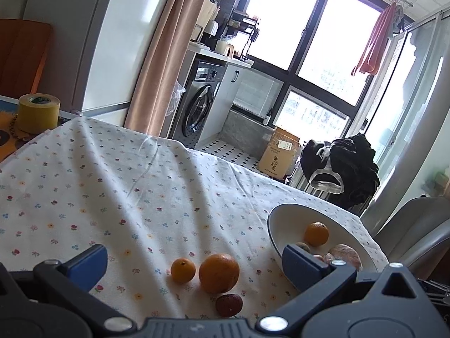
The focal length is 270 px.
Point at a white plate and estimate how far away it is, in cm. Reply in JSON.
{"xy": [288, 219], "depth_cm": 38.9}
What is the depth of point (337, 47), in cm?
215.9
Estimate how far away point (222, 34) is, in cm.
249.6
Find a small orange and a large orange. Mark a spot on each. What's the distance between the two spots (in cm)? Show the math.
Small orange: at (183, 269), depth ~ 24.9 cm
Large orange: at (219, 271), depth ~ 24.5 cm
Offset in the image plane ~ 3.4 cm
Depth offset = 24.9 - 24.5 = 0.4 cm
Distance = sqrt(offset in the image plane**2 + depth offset**2) = sqrt(3.4**2 + 0.4**2) = 3.4 cm
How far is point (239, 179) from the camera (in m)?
0.506
